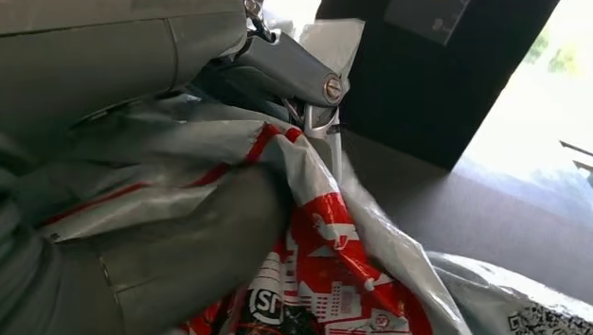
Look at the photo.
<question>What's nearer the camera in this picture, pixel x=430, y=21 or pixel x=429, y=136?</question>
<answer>That's pixel x=430, y=21.</answer>
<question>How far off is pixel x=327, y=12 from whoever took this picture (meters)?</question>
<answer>Roughly 0.311m from the viewpoint.</answer>
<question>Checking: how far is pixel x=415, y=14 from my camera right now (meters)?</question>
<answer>0.297m or so.</answer>
